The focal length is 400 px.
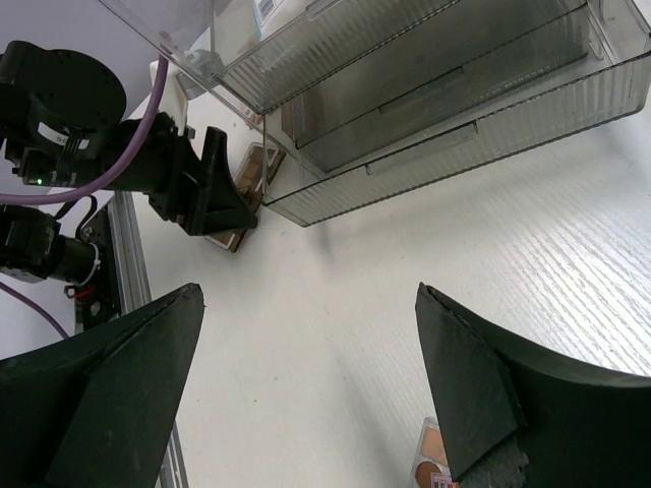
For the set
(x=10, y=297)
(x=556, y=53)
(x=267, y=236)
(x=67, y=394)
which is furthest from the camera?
(x=10, y=297)

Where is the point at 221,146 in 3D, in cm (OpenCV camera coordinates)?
(-9.2, -9.1, 35.0)

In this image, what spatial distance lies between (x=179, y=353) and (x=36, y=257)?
483mm

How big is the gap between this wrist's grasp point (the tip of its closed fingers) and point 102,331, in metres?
0.072

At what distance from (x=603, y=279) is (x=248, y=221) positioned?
313mm

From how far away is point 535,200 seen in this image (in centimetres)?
29.3

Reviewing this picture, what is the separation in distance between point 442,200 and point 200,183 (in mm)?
211

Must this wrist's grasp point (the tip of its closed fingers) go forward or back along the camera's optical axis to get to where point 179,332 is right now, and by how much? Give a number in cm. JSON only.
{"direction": "back", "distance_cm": 2.3}

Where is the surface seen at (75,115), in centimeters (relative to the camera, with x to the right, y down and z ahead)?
(-16.3, -8.8, 25.7)

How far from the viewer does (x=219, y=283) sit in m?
0.449

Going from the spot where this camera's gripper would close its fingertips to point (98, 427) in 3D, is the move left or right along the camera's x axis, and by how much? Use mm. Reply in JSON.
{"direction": "left", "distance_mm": 41}

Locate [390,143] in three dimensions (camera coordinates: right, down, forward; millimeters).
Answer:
(60, -98, 369)

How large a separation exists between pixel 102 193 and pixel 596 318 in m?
0.707

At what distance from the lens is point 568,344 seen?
0.833 feet

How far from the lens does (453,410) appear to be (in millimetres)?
108

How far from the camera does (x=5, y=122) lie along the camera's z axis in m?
0.263

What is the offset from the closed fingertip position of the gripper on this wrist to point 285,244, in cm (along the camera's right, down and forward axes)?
(-3.6, -2.2, 26.4)

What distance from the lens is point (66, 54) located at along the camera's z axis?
0.261 metres

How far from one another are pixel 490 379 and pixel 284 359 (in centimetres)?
30.4

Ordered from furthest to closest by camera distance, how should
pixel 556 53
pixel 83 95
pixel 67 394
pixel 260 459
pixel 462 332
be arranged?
1. pixel 260 459
2. pixel 556 53
3. pixel 83 95
4. pixel 462 332
5. pixel 67 394

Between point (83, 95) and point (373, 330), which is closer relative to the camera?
point (83, 95)

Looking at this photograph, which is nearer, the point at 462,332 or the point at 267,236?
the point at 462,332

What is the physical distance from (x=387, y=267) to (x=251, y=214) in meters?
0.161

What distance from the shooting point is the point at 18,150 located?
0.288 metres

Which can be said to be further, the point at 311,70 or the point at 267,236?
the point at 267,236

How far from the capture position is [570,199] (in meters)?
0.281

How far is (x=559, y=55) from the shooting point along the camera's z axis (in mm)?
305
